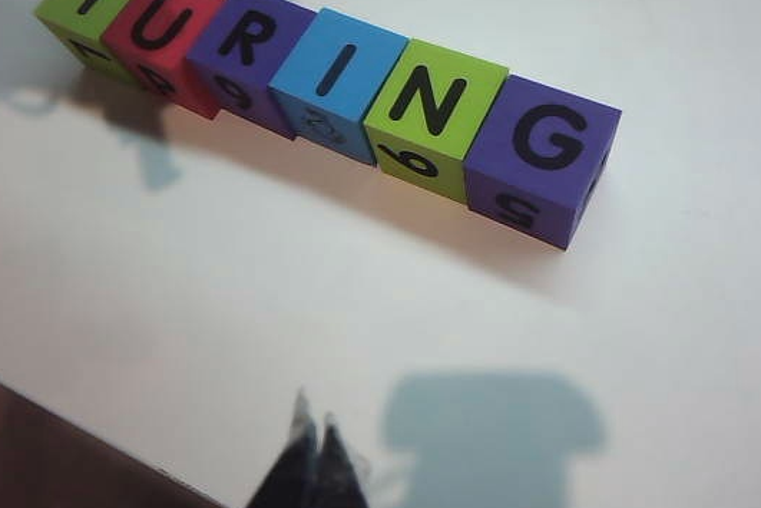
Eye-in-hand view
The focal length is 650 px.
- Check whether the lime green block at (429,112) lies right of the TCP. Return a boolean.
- true
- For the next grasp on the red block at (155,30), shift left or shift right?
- left
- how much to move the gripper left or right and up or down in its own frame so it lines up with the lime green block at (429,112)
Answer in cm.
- 2.8 centimeters to the right, then 4.3 centimeters down
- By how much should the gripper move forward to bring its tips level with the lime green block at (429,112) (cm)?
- around 20.2 centimeters
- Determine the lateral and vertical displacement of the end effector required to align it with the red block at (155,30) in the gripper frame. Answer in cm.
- 11.2 centimeters to the left, then 2.8 centimeters down
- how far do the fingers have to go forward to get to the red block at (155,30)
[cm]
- around 26.6 centimeters
